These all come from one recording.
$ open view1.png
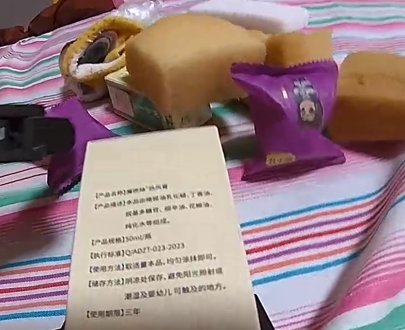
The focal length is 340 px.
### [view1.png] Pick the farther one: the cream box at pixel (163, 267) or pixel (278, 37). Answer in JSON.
{"value": "pixel (278, 37)"}

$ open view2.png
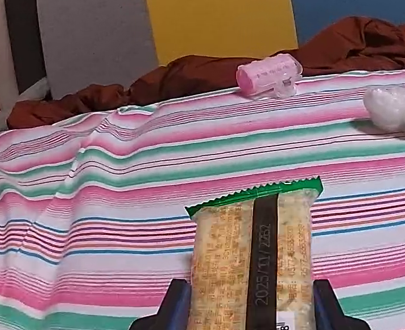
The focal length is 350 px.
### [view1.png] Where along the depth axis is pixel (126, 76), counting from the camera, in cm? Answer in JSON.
{"value_cm": 22.4}

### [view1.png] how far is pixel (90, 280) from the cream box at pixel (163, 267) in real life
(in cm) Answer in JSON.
{"value_cm": 2.0}

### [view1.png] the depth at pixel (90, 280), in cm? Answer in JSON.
{"value_cm": 8.2}

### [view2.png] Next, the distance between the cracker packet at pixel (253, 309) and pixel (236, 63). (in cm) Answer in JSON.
{"value_cm": 38.7}

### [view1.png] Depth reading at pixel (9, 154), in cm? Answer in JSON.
{"value_cm": 10.9}

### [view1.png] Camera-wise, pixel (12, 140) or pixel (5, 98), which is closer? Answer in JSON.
{"value": "pixel (12, 140)"}

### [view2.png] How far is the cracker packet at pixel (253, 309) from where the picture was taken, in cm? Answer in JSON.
{"value_cm": 10.5}

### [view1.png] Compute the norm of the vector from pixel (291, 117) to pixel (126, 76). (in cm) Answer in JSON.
{"value_cm": 12.3}

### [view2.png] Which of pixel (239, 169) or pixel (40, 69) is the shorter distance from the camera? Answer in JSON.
{"value": "pixel (239, 169)"}

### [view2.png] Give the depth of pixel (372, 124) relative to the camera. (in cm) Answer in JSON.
{"value_cm": 28.1}

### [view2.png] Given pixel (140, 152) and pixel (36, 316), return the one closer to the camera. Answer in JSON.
{"value": "pixel (36, 316)"}

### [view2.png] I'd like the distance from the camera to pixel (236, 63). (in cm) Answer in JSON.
{"value_cm": 44.7}

